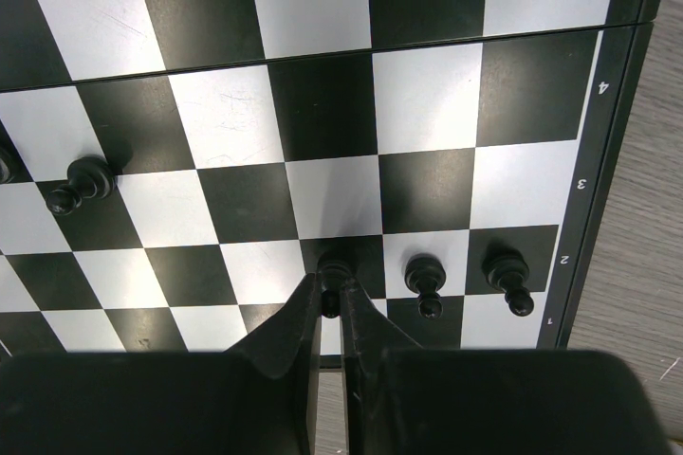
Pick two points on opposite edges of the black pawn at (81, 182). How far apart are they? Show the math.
True size ≈ 2.2 cm
Opposite edges: (45, 199), (110, 169)
Size in pixels = √((110 - 45)² + (199 - 169)²) = 72 px
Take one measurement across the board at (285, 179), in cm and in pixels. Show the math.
True size ≈ 21.1 cm
Opposite edges: (14, 179), (609, 179)
Size in pixels = 609 - 14 = 595 px
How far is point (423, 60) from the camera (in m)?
0.120
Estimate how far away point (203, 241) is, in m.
0.159
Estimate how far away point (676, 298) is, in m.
0.181
